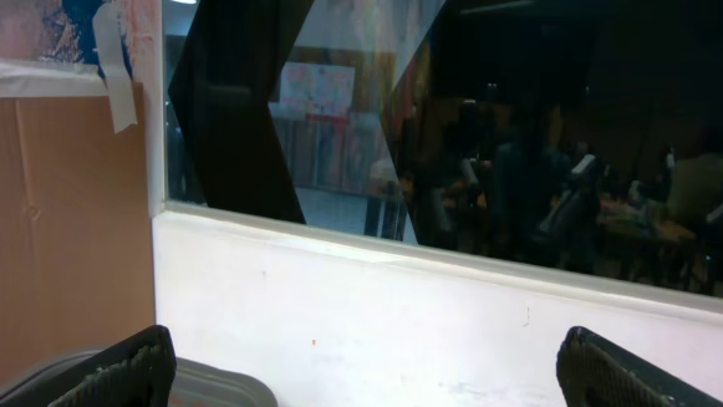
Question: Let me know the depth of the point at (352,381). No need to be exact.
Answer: About 76 centimetres

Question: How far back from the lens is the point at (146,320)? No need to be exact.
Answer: About 78 centimetres

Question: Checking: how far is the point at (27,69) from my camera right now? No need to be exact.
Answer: About 50 centimetres

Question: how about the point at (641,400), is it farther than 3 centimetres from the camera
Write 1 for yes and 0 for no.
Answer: 1

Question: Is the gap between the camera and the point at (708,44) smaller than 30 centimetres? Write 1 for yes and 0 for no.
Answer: 0

